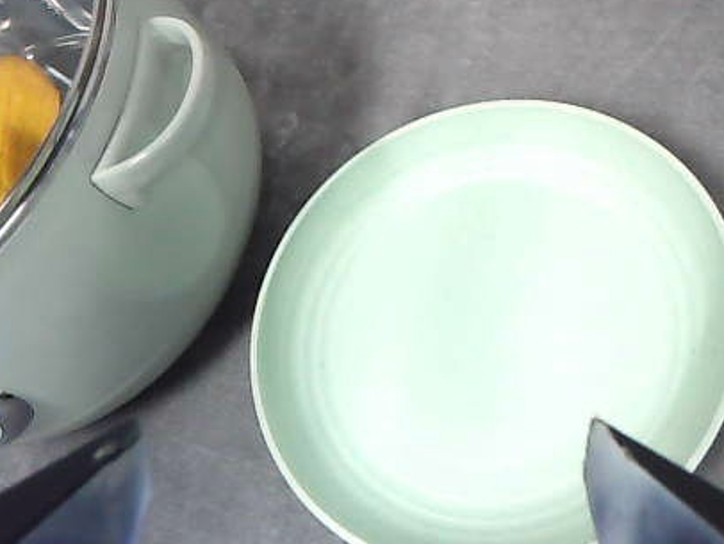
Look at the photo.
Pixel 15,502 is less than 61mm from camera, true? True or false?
false

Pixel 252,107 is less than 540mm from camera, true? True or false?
true

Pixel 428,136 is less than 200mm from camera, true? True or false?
false

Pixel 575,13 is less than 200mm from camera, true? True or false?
false

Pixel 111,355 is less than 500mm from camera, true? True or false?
true

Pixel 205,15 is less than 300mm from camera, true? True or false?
false

